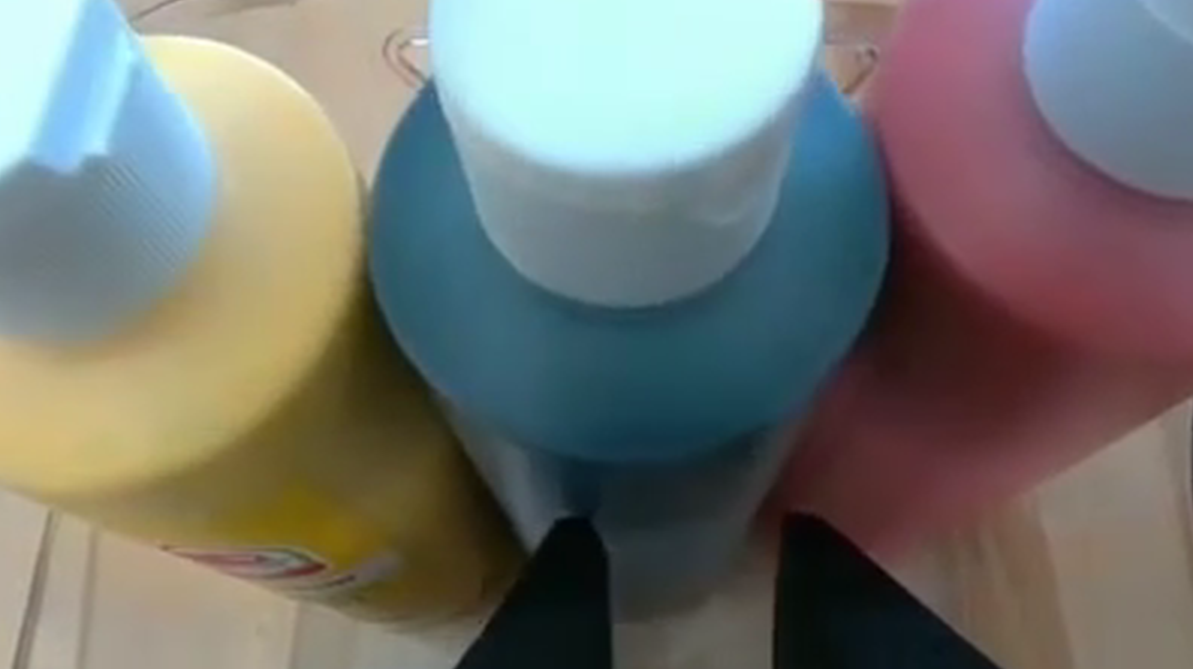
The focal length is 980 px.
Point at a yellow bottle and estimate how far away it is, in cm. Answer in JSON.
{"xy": [85, 185], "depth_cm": 7.1}
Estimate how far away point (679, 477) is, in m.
0.096
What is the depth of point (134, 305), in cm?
8.3
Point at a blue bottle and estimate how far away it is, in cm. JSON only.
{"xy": [628, 209], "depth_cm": 6.7}
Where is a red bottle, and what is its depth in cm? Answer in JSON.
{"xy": [1152, 61], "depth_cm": 7.2}
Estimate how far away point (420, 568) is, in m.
0.159
